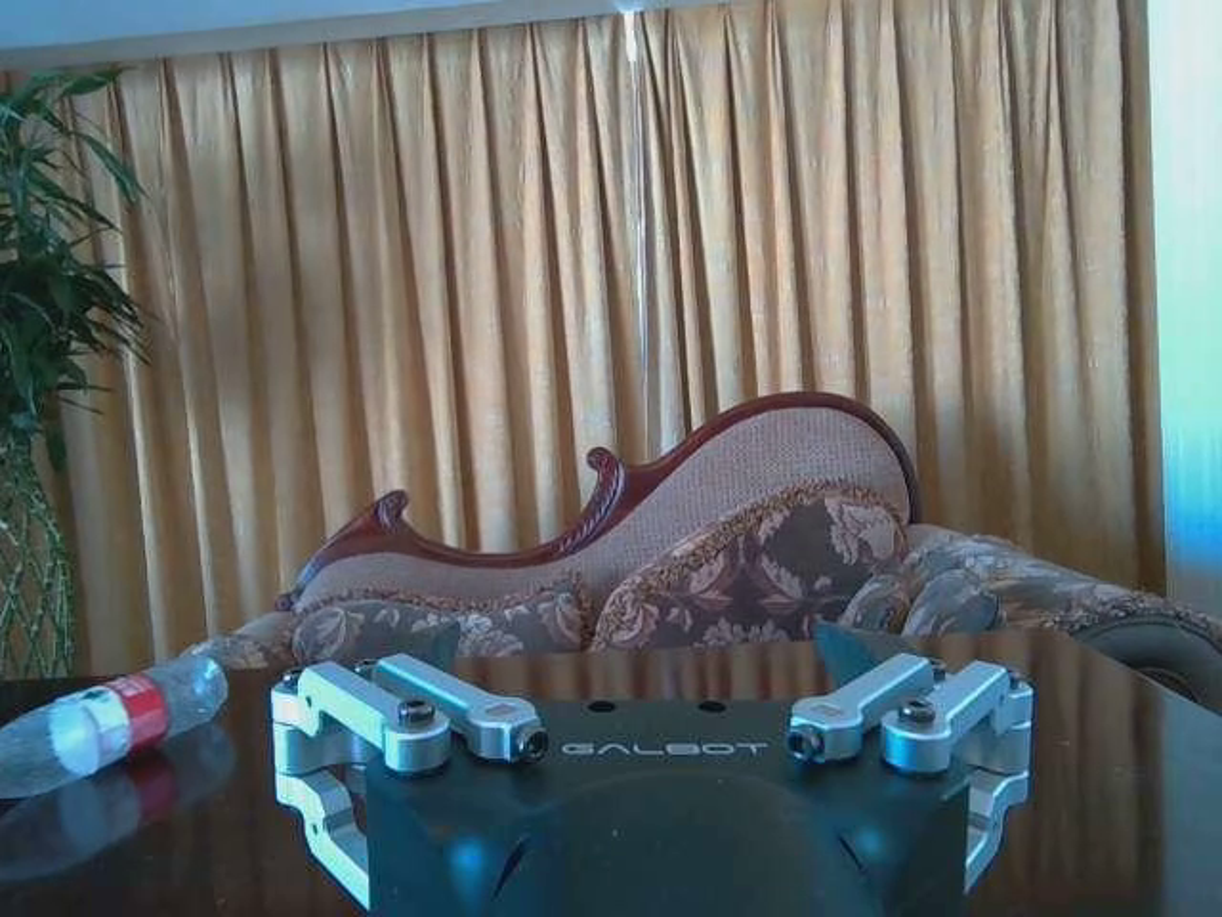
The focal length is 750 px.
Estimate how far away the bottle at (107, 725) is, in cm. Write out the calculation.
Real size ≈ 5.9 cm
Edges: (93, 688), (121, 758)
Size in pixels = √((121 − 93)² + (758 − 688)²) = 75 px
Distance = focal length × real size ÷ size in pixels = 750 × 5.9 ÷ 75 = 59.0 cm
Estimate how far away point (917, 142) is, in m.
2.447
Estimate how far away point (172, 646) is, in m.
2.544
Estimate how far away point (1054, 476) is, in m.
2.491
